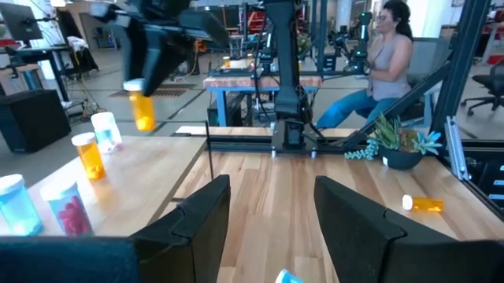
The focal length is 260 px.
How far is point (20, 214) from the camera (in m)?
0.242
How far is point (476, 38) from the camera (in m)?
0.527
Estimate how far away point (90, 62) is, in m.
4.995
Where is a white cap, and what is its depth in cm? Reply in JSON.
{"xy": [83, 138], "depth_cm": 32.8}
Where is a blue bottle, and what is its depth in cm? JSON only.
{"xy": [18, 209], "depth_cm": 23.9}
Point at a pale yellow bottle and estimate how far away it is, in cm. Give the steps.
Pixel: (144, 115)
Endpoints: (132, 79), (150, 130)
Apparent size = √((150 − 132)² + (130 − 79)²) = 54 px
Real size ≈ 6.1 cm
Distance = focal length × real size ÷ apparent size = 260 × 6.1 ÷ 54 = 29.4 cm
